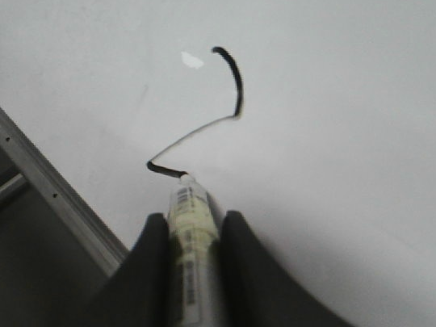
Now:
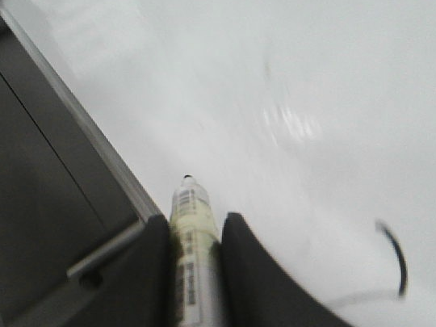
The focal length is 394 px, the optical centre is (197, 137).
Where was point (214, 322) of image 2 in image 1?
moved
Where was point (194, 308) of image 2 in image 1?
moved
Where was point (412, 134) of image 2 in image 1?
out of view
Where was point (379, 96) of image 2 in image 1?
out of view
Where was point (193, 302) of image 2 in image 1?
moved
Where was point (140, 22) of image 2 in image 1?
out of view
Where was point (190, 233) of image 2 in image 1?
moved
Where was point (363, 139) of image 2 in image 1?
out of view
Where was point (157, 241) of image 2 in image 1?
on the gripper
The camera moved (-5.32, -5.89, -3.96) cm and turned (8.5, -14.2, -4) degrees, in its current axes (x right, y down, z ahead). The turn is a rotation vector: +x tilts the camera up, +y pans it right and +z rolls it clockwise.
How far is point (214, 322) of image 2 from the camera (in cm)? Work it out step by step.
Same point in image 1: it moved, so can't triangulate
Depth ~ 7.5 cm
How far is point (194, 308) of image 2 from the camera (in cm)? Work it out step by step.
Same point in image 1: it moved, so can't triangulate
Depth ~ 7.6 cm
